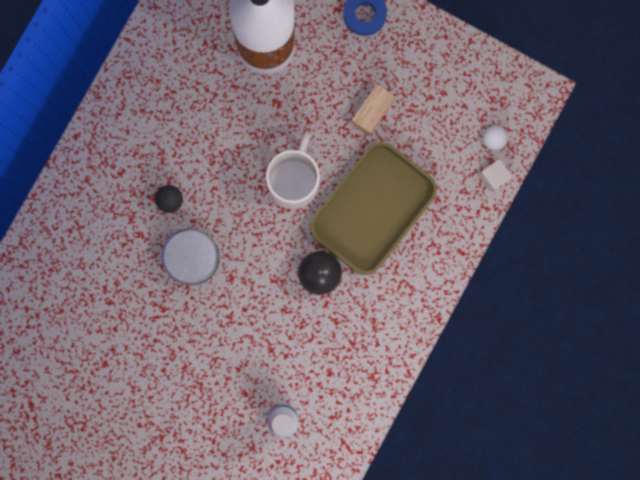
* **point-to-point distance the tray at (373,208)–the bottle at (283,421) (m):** 0.36
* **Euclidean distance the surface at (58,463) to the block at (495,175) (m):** 0.79
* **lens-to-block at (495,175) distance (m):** 1.82
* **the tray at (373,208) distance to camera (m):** 1.85
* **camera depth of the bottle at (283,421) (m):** 1.71
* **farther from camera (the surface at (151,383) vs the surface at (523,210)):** surface at (523,210)
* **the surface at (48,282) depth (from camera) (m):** 1.83
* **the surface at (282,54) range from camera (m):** 1.76
